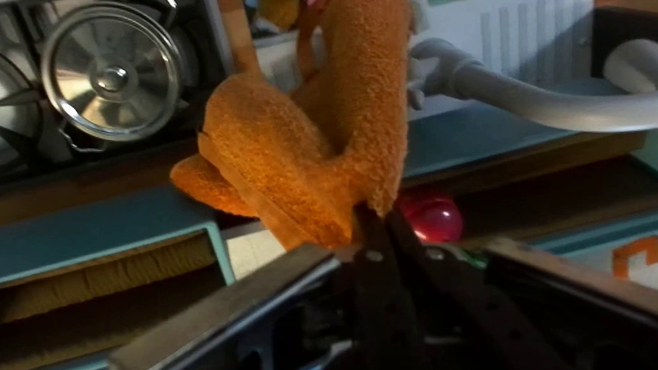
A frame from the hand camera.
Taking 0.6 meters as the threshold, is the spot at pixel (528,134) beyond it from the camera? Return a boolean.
false

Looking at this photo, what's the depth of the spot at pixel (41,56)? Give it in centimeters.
approx. 34 centimeters

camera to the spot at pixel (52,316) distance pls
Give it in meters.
approx. 0.34 meters

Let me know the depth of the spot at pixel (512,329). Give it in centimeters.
approx. 9 centimeters

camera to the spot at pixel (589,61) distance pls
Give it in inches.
approx. 18 inches

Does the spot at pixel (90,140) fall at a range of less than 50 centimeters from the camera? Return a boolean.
true

